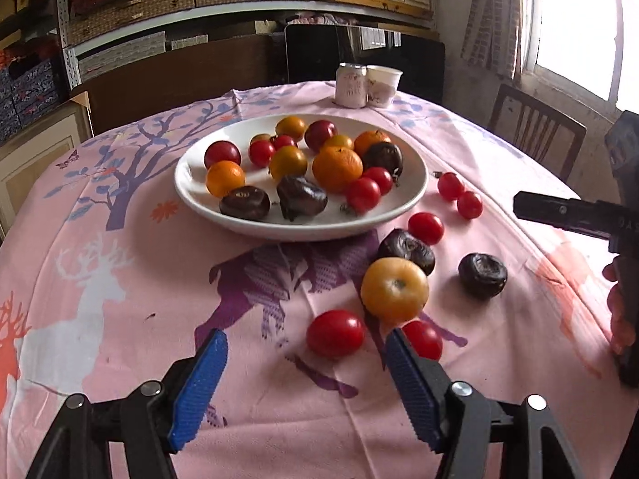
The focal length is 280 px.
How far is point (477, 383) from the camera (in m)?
0.14
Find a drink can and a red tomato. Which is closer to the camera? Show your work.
Drink can: pixel (351, 85), depth ≈ 45.8 cm
Red tomato: pixel (335, 333), depth ≈ 14.7 cm
Compare the depths: 14.7 < 45.8
Closer to the camera: red tomato
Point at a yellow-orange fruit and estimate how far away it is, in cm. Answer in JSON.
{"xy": [393, 289], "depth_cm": 16.1}
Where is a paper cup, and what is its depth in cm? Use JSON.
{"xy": [383, 85], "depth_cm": 46.2}
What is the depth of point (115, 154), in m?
0.38
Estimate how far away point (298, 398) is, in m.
0.14
